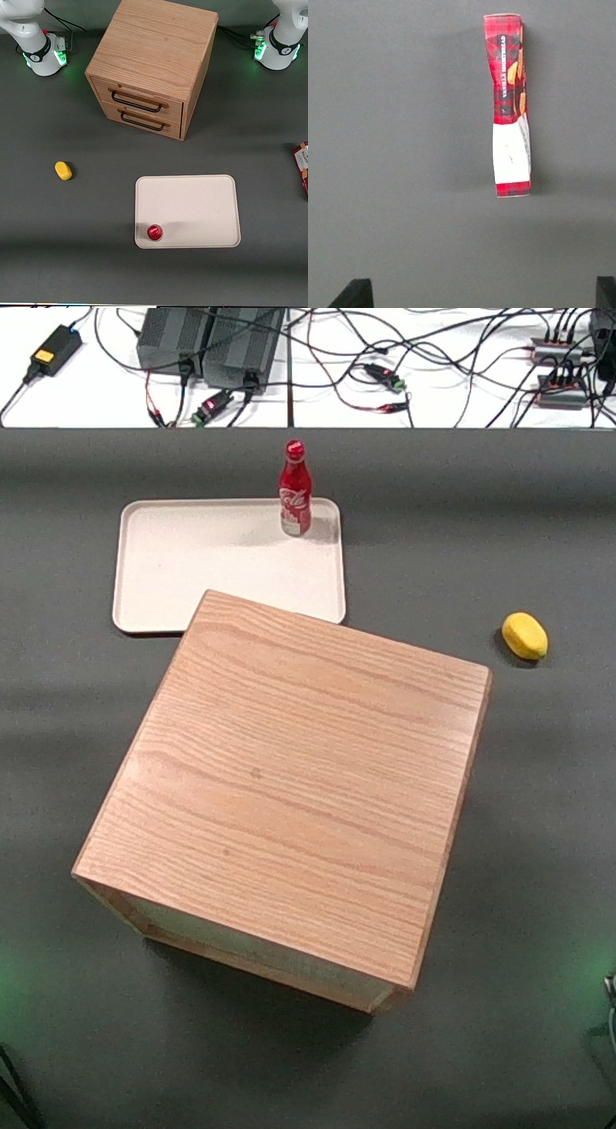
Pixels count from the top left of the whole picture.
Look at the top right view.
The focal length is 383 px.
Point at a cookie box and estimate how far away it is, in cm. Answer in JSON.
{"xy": [509, 104], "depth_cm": 44.4}
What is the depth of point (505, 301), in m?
0.612
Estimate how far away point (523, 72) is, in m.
0.489
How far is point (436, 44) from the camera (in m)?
0.523
